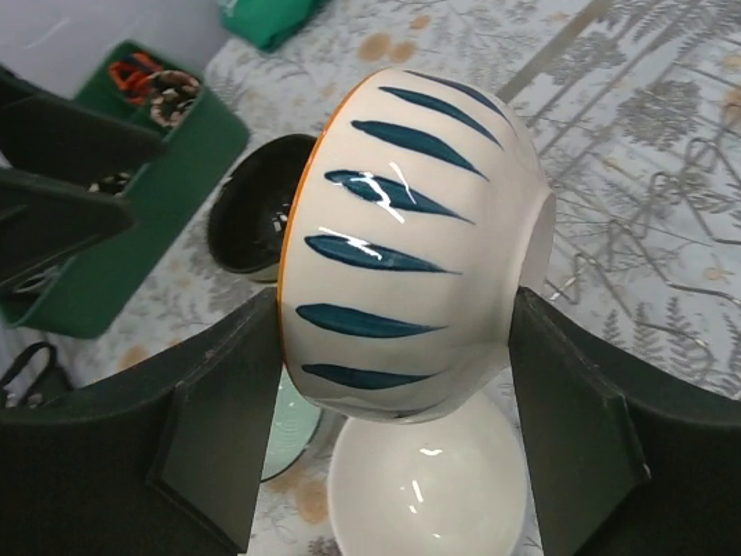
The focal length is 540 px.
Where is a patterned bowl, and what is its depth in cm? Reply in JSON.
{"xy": [422, 214], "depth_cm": 12.7}
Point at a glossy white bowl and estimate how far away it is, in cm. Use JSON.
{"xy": [438, 487], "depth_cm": 34.3}
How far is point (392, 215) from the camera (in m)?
0.126
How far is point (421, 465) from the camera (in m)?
0.346
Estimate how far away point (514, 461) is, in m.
0.284
